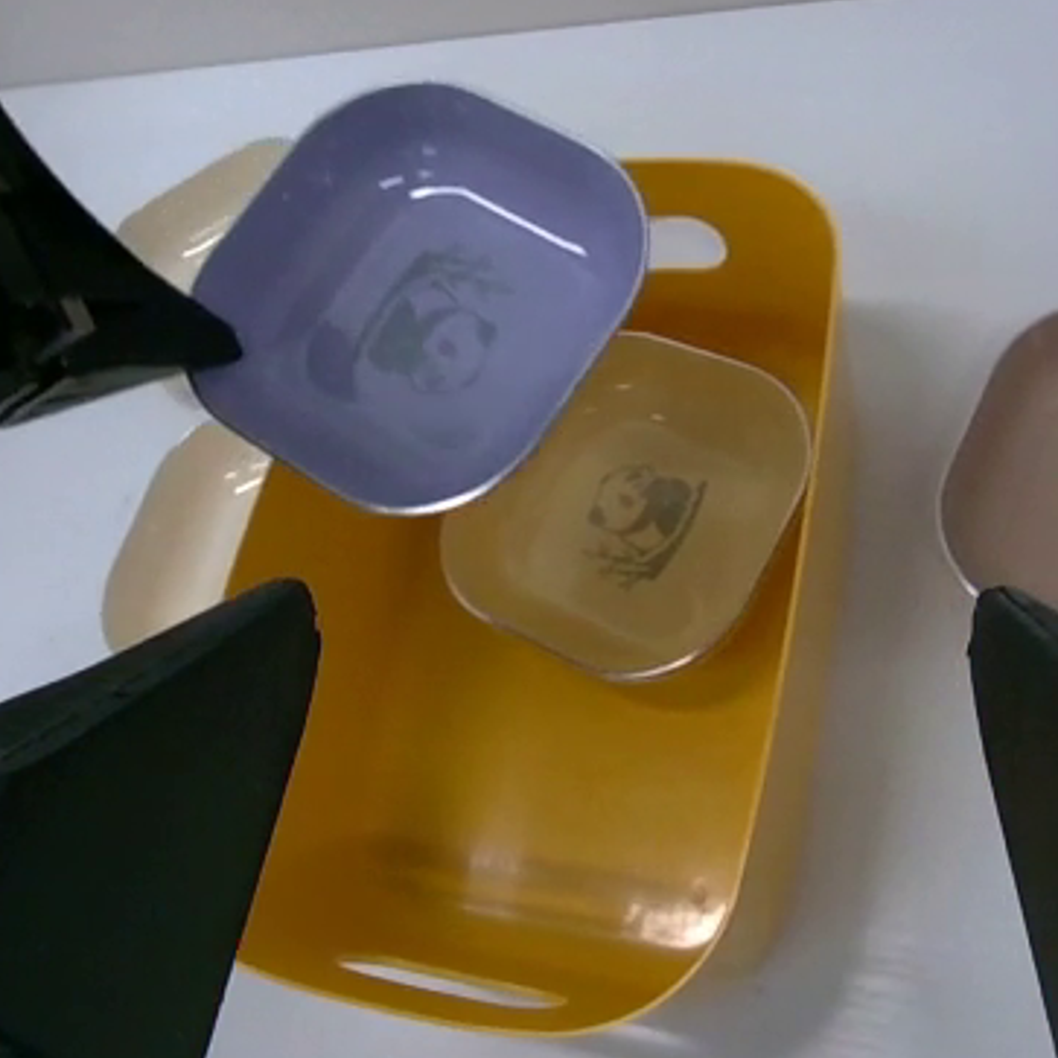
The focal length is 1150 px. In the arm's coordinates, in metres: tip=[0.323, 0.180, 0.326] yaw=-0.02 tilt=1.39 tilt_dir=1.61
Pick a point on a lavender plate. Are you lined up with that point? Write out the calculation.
Lavender plate: at (432, 269)
Where the gripper would land if lowered straight down: (931, 925)
Gap right in the picture ≈ -0.136 m
Gap up in the picture ≈ 0.204 m
Picture right, in the arm's axes = (cos(yaw), sin(yaw)) = (cos(-0.02), sin(-0.02)) = (1.000, -0.020)
Picture up, in the arm's axes = (-sin(yaw), cos(yaw)) = (0.020, 1.000)
Move = gap right × picture right + gap up × picture up = -0.136 × (1.000, -0.020) + 0.204 × (0.020, 1.000) = (-0.132, 0.207) m
New position = tip + move = (0.323, 0.180) + (-0.132, 0.207) = (0.191, 0.387) m
Length of the move = √((-0.132)² + 0.207²) = 0.246 m
Lined up (within 0.02 m)? 0.246 ≥ 0.02, so no
